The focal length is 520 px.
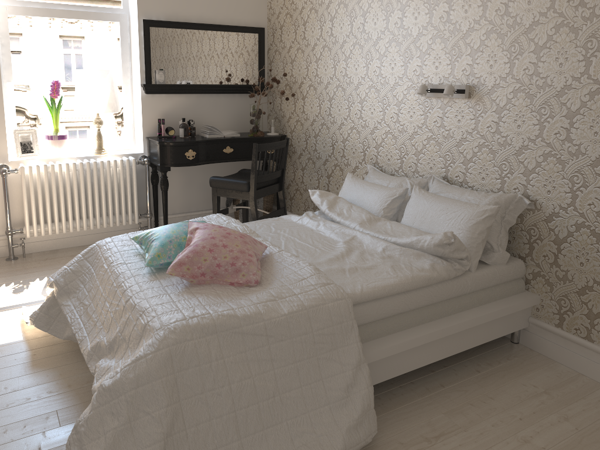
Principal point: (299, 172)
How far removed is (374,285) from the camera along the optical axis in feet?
6.76

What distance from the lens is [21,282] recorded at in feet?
10.8

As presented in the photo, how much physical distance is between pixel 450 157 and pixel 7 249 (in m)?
3.15

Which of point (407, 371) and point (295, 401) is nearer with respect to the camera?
point (295, 401)

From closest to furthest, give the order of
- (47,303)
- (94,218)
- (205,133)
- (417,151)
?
(47,303)
(417,151)
(94,218)
(205,133)

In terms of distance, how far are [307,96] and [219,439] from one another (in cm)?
291

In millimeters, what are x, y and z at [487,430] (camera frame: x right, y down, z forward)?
(702, 963, 1933)

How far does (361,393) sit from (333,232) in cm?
101

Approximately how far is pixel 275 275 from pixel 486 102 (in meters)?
1.43

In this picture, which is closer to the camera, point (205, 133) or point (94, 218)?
point (94, 218)

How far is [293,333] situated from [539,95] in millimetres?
1578

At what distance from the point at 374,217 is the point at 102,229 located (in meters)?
2.36

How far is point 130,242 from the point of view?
2.49 meters

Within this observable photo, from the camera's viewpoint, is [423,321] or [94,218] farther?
[94,218]

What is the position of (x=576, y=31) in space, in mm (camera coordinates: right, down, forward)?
(1190, -606, 2222)

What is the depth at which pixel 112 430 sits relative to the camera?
4.71 feet

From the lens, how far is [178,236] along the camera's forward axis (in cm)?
221

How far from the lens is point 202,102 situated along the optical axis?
4.36m

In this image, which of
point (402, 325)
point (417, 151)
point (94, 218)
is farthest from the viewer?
point (94, 218)

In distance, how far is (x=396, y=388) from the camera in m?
2.19

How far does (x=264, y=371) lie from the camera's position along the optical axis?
1.71 m

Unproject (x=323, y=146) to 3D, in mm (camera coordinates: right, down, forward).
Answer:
(182, -200, 3956)

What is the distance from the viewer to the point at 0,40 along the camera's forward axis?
3741 mm
